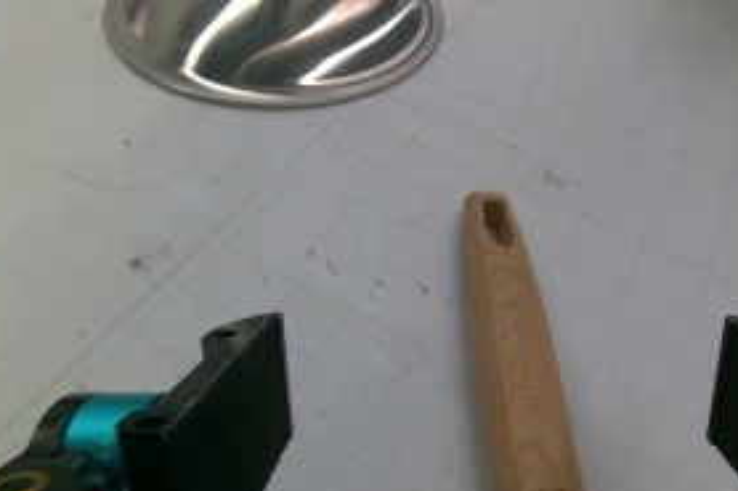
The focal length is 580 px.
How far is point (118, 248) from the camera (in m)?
0.180
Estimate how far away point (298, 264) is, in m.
0.184
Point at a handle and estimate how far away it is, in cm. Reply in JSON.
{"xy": [534, 468], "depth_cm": 13.3}
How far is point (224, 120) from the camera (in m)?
0.219
